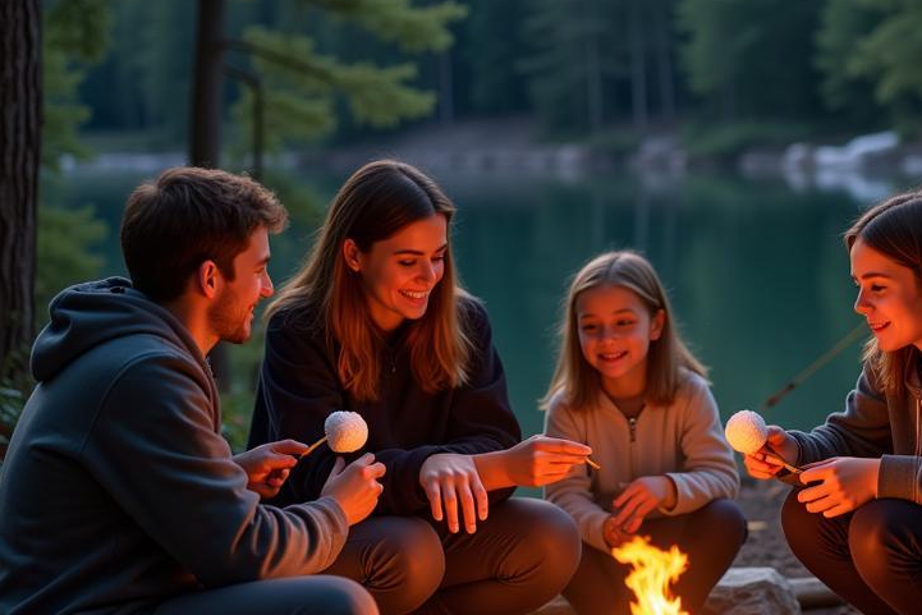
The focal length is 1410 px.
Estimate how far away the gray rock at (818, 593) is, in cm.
508.2
